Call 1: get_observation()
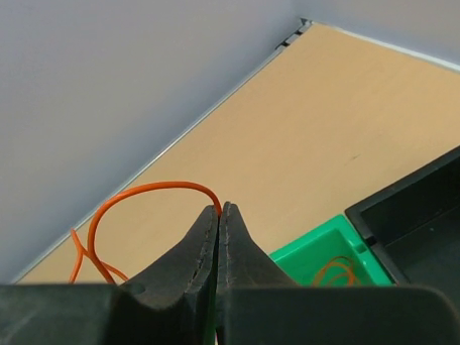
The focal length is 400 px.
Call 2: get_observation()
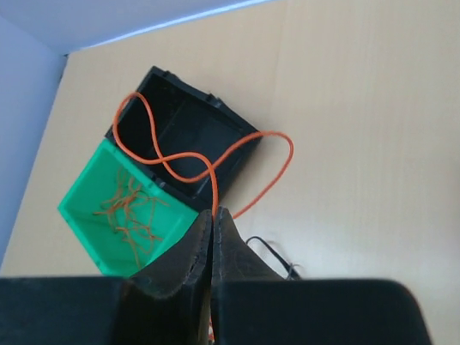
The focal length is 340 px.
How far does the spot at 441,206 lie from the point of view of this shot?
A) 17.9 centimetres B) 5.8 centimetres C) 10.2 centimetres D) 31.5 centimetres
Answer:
D
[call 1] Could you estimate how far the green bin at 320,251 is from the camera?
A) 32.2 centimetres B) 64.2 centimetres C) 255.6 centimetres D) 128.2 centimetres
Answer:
A
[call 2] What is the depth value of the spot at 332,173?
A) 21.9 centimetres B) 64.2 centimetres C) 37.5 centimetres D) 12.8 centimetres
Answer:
C
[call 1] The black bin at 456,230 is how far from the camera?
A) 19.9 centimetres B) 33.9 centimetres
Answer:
B
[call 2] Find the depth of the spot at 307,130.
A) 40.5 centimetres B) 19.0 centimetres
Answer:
A
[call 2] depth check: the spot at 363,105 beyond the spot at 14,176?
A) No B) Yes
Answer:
A
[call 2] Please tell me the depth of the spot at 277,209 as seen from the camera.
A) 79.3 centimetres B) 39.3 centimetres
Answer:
B
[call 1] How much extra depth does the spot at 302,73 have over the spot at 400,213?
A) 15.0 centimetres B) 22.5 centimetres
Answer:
B
